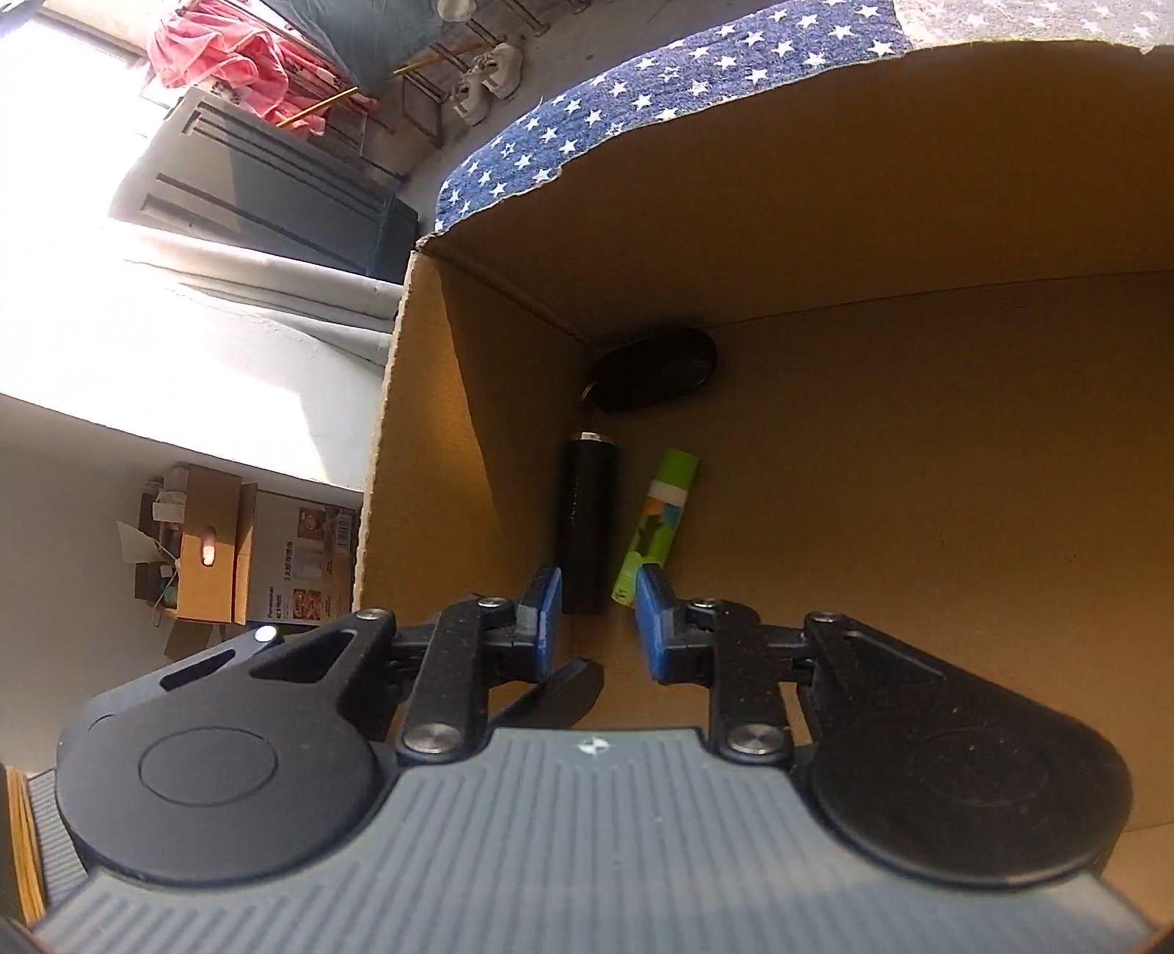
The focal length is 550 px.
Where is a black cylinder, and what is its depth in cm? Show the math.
Position in the image: (588, 524)
Opposite edges: (579, 614), (592, 432)
Size in pixels = √((592 − 579)² + (614 − 432)²) = 182 px
Actual size ≈ 8.2 cm
Distance = focal length × actual size / size in pixels = 550 × 8.2 / 182 = 24.8 cm
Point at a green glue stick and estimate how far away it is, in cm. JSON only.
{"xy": [655, 528], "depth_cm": 23.1}
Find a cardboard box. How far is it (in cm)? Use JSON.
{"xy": [806, 219], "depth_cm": 16.5}
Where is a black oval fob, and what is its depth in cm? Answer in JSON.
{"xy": [651, 369], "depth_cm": 25.4}
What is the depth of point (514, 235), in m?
0.196
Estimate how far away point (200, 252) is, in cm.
85.2
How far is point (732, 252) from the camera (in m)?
0.191
